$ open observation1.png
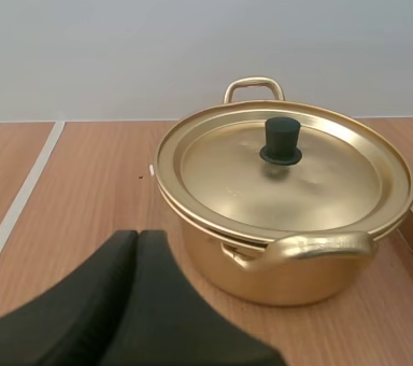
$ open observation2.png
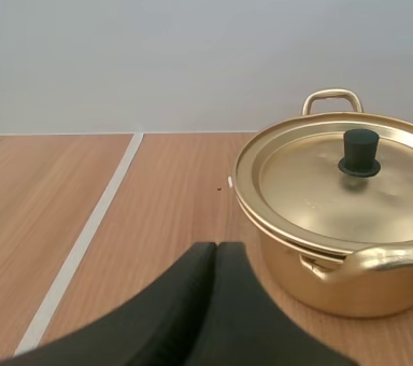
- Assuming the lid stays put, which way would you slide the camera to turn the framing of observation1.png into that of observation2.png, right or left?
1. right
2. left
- 2
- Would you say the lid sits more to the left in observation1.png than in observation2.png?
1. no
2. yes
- 2
